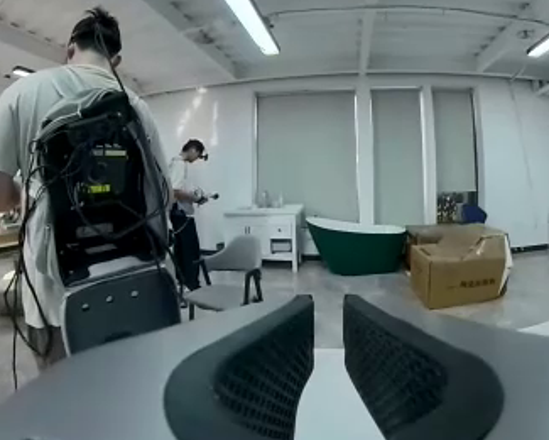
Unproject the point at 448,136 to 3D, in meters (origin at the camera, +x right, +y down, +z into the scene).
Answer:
(2.506, -1.151, 3.006)

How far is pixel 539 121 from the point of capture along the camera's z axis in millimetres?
2377

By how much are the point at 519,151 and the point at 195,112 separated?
16.665ft

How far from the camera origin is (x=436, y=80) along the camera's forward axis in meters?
2.819

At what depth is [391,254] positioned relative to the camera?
2.893m

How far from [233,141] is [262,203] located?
1.041 m

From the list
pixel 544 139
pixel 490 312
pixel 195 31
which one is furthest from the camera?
pixel 544 139

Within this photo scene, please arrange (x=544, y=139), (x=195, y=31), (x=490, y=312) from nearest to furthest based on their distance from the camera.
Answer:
(x=490, y=312)
(x=195, y=31)
(x=544, y=139)

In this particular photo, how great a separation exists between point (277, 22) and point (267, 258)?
280.1cm

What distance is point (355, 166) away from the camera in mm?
3448

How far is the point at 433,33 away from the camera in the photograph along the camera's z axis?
2.034 m

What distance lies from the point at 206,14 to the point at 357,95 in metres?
2.261

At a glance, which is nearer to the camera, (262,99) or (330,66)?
(330,66)

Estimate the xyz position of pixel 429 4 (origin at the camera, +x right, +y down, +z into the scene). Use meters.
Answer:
(1.408, -2.009, 1.565)

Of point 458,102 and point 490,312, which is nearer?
point 490,312

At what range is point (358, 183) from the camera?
342.4 cm

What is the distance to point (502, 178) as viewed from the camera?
8.898ft

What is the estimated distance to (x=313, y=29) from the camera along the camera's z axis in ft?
7.565

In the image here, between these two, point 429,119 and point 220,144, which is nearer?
point 429,119

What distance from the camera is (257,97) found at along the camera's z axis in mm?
3668

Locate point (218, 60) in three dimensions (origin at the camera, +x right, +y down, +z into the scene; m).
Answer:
(-0.790, -1.992, 2.884)

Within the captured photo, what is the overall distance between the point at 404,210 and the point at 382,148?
0.977 m

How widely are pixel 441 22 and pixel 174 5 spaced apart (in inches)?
110.56
